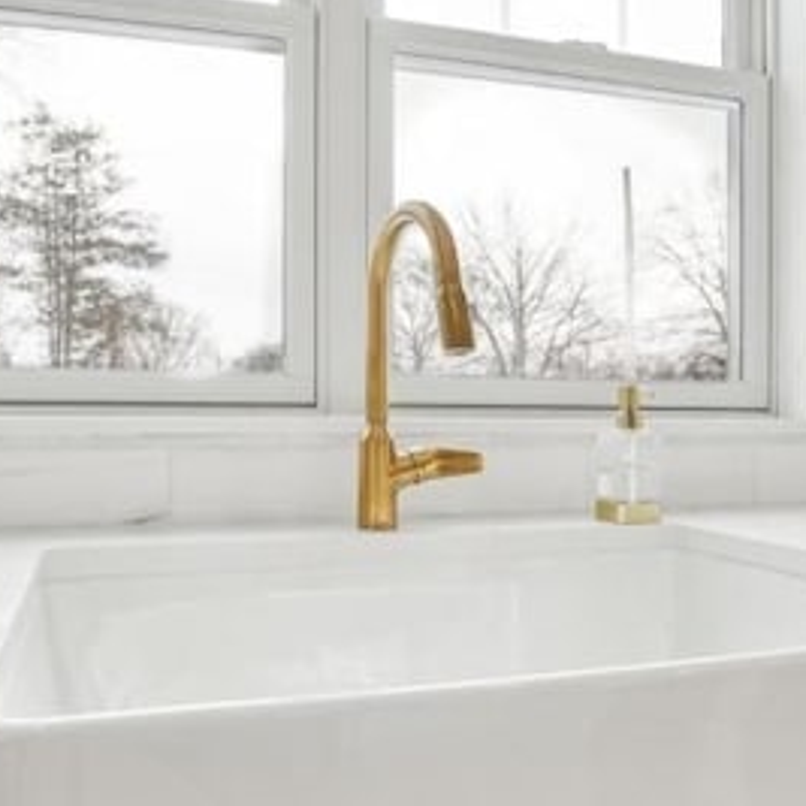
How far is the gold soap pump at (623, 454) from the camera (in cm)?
139.2
